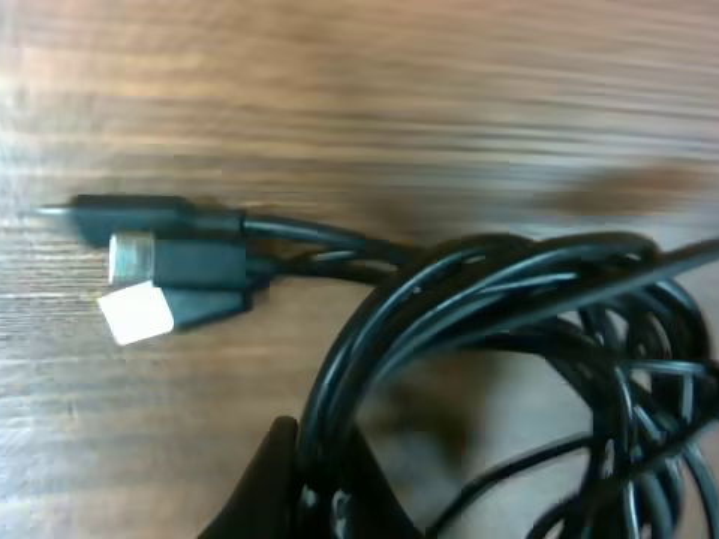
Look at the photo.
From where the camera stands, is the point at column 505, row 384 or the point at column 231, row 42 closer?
Going with the point at column 231, row 42.

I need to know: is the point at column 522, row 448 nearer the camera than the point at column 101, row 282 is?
no

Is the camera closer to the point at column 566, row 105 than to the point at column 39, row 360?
no

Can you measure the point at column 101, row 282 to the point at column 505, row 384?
My estimate is 4.2 inches.

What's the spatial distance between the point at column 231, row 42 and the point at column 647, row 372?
It comes to 4.6 inches.

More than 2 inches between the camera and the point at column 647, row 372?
yes

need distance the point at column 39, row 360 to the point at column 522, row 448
Around 5.1 inches.

